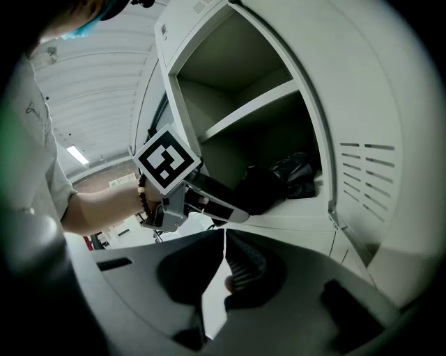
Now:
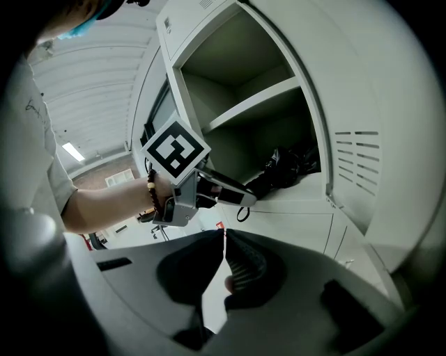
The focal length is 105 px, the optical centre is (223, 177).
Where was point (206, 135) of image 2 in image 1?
[203, 143]
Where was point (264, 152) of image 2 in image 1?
[265, 161]
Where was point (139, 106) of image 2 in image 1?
[143, 112]
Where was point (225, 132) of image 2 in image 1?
[223, 140]
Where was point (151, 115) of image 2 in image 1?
[154, 120]
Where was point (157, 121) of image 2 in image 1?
[161, 126]
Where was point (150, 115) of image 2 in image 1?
[154, 120]
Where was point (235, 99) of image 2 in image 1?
[234, 106]
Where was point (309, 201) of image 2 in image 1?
[308, 219]
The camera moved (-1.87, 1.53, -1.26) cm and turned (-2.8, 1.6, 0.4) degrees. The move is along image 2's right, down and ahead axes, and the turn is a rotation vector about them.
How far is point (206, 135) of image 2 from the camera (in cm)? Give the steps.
Match in image 1: (203, 143)
Lens distortion: small
Corrected for the turn = (203, 143) rotated by (2.8, -1.6, -0.4) degrees = (199, 137)
Disparity in x = 199 - 206 = -7 px, too small to triangulate
Estimated depth ≈ 31.2 cm
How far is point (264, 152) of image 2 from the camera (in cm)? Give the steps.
Match in image 1: (265, 161)
Lens distortion: small
Corrected for the turn = (265, 161) rotated by (2.8, -1.6, -0.4) degrees = (262, 156)
Disparity in y = 156 - 152 = 4 px, too small to triangulate
Estimated depth ≈ 55.7 cm
